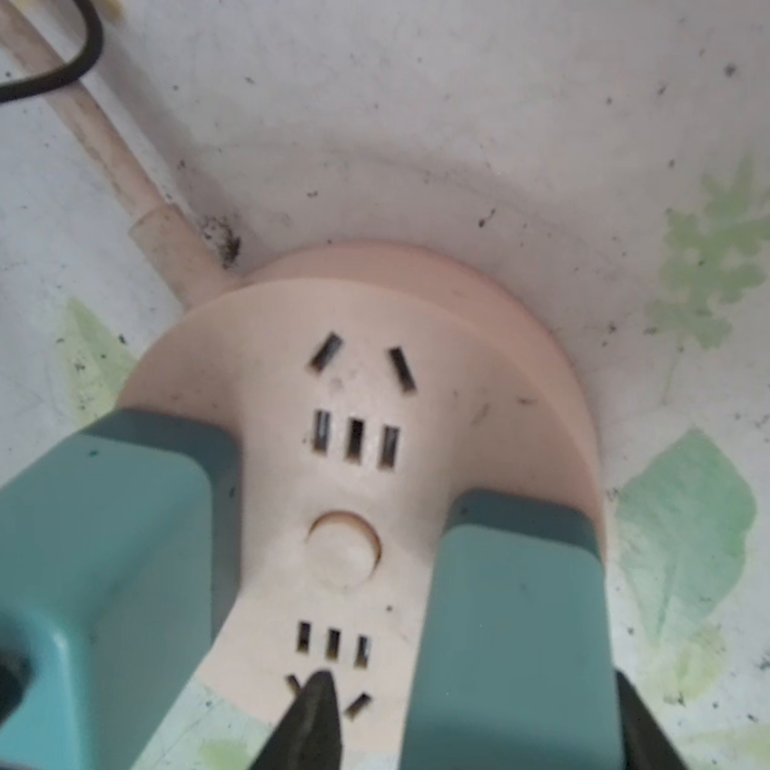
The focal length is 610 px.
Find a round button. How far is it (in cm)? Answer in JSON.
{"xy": [344, 547], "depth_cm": 11.4}
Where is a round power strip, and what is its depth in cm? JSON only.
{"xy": [392, 389], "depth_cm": 10.7}
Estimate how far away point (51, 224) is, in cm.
13.5
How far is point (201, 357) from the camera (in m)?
0.11
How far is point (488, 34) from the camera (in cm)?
11.2
